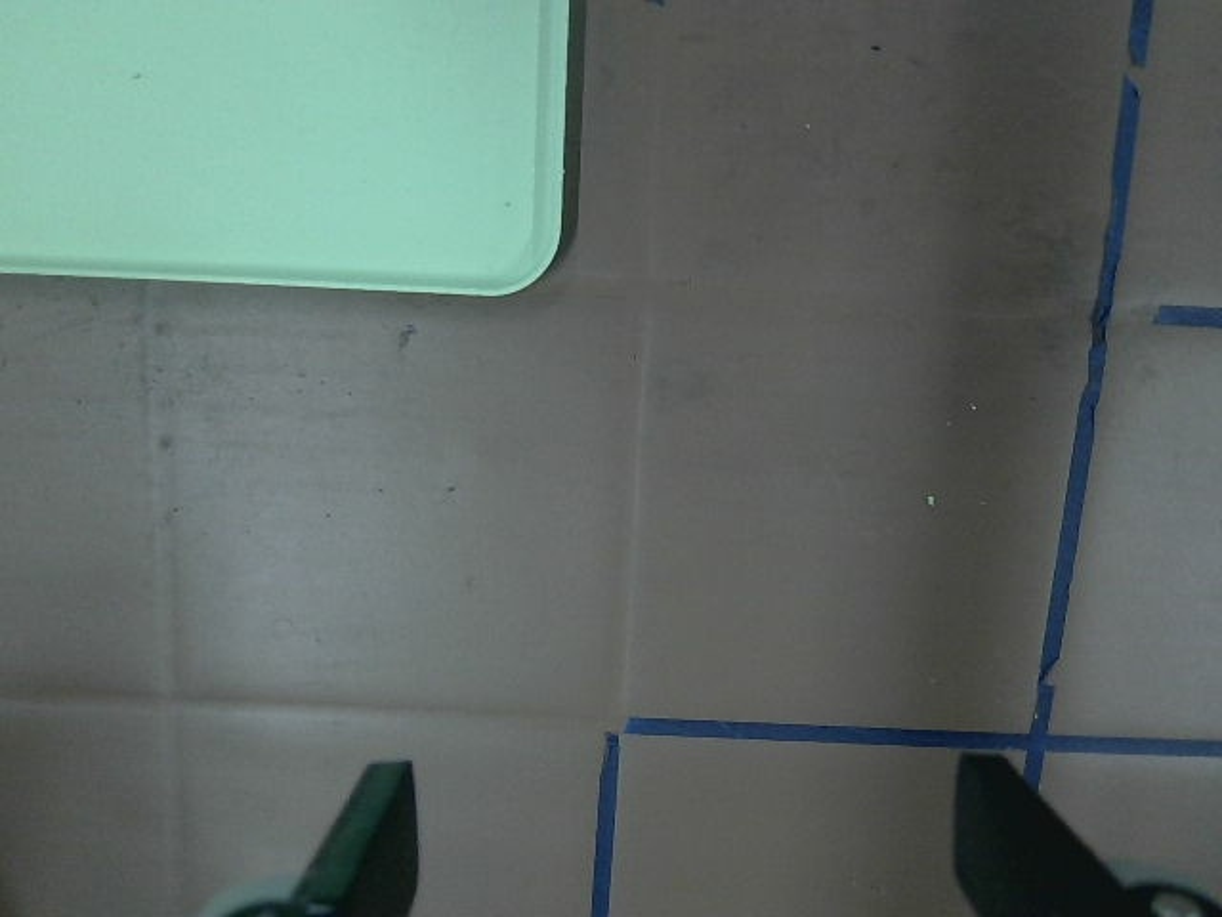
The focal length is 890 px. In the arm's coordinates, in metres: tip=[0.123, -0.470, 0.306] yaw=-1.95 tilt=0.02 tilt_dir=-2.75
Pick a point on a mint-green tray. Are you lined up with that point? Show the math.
Mint-green tray: at (371, 144)
Spot straight below the gripper: (635, 503)
Offset right in the image ≈ -0.125 m
Offset up in the image ≈ 0.182 m
Image right, in the arm's axes = (cos(yaw), sin(yaw)) = (cos(-1.95), sin(-1.95)) = (-0.370, -0.929)
Image up, in the arm's axes = (-sin(yaw), cos(yaw)) = (0.929, -0.370)
Move = offset right × image right + offset up × image up = -0.125 × (-0.370, -0.929) + 0.182 × (0.929, -0.370) = (0.215, 0.049) m
Goal = tip + move = (0.123, -0.470) + (0.215, 0.049) = (0.338, -0.421) m
Length of the move = √(0.215² + 0.049²) = 0.221 m
Lined up (within 0.02 m)? 0.221 ≥ 0.02, so no
